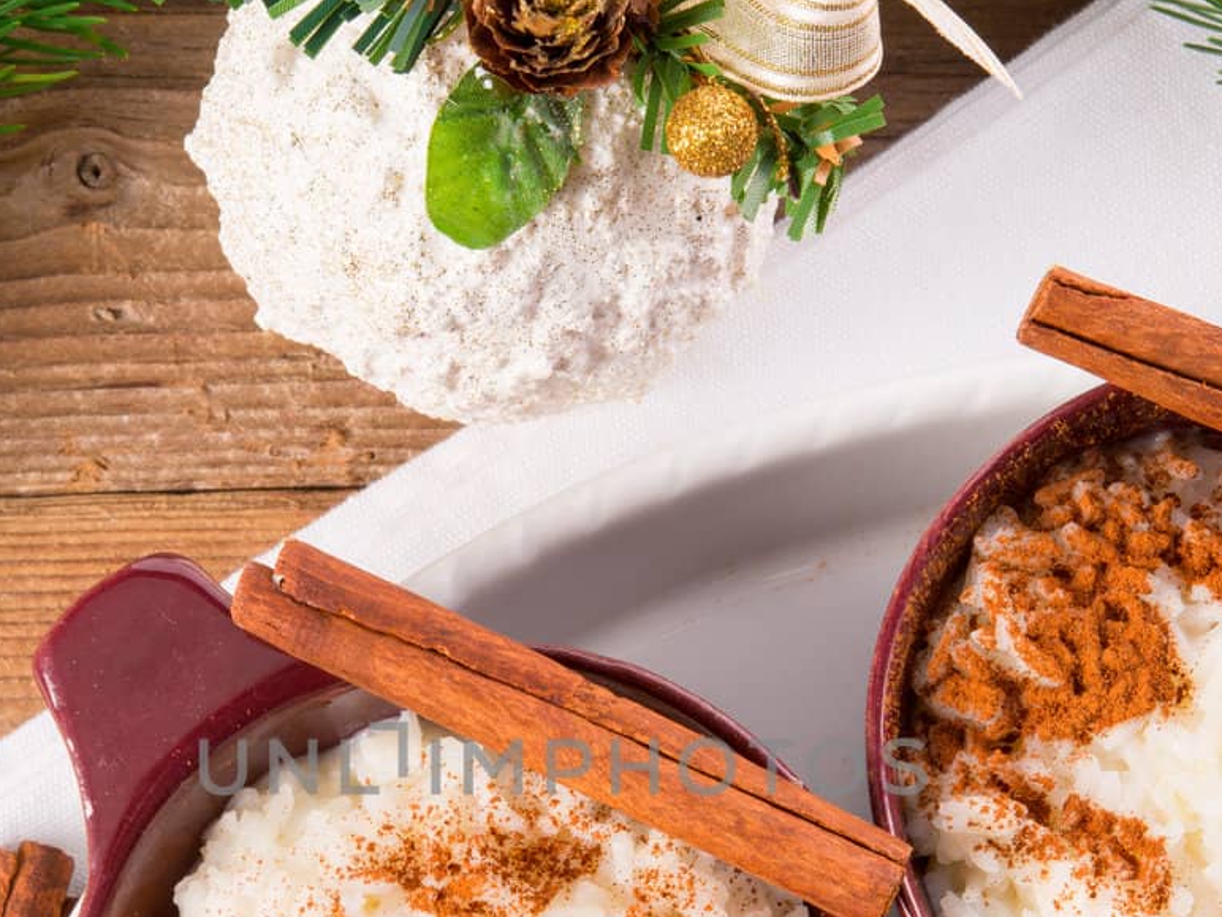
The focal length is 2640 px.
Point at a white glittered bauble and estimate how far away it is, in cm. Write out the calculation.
Pixel: (426, 289)
Opposite edges: (189, 141), (700, 323)
Apparent size = sqrt((700 - 189)^2 + (323 - 141)^2) = 542 px
Physical size: about 6.9 cm
Depth = focal length * physical size / apparent size = 2640 * 6.9 / 542 = 33.6 cm
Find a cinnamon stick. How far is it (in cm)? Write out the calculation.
Pixel: (569, 729)
Opposite edges: (244, 572), (898, 886)
Apparent size = sqrt((898 - 244)^2 + (886 - 572)^2) = 725 px
Physical size: about 9.4 cm
Depth = focal length * physical size / apparent size = 2640 * 9.4 / 725 = 34.2 cm
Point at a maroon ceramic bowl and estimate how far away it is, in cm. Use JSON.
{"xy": [143, 838], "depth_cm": 34.8}
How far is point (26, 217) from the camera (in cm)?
40.6
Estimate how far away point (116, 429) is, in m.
0.404
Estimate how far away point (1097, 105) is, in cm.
39.3
